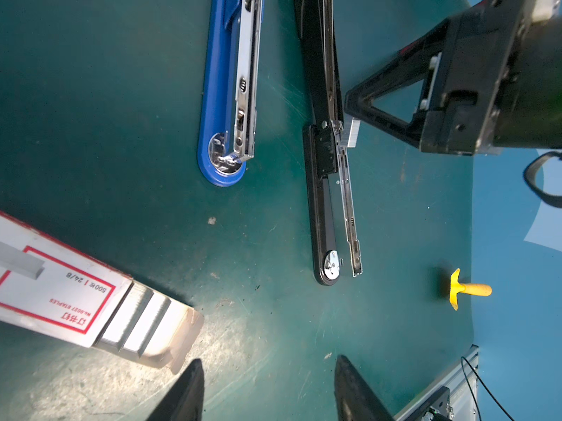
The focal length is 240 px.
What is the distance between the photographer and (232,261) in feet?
0.601

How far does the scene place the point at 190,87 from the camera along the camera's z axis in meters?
0.169

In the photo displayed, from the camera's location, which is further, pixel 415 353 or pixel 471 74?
pixel 415 353

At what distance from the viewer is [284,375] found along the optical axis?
0.211m

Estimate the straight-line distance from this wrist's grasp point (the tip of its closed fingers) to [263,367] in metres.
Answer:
0.129

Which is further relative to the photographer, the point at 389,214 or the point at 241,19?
the point at 389,214

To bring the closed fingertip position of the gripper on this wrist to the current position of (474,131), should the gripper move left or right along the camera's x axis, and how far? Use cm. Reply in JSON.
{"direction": "right", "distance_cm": 9.4}

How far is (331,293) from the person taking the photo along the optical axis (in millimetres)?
255

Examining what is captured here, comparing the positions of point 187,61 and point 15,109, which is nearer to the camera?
point 15,109

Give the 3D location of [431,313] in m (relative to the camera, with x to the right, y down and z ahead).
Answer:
(0.263, 0.170, 0.418)

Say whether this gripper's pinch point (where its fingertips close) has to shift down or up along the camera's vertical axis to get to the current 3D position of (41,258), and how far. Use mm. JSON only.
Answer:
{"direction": "up", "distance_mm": 36}

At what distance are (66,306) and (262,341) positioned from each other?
14.0cm

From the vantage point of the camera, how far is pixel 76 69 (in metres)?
0.129

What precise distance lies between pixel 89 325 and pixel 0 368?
0.040 metres

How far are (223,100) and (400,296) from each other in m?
0.340

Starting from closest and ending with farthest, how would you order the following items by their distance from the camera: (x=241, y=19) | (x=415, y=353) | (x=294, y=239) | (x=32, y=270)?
(x=32, y=270) < (x=241, y=19) < (x=294, y=239) < (x=415, y=353)

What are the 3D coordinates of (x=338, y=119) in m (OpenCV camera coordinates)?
(0.052, -0.076, 0.223)

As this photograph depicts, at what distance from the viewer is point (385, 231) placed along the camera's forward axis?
0.327 m

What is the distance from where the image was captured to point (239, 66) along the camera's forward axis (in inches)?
6.26

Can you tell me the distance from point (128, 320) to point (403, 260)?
1.161ft

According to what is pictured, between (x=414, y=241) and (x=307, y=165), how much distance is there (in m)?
0.251

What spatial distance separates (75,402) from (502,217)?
0.713 metres

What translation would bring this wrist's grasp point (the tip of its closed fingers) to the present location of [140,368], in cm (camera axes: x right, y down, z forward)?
(-8.4, 3.7, 5.1)

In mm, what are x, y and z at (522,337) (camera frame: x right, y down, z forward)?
(510, 251, 510)

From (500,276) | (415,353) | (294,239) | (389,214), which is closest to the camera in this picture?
(294,239)

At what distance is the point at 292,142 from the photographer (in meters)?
0.226

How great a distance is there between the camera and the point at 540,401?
493mm
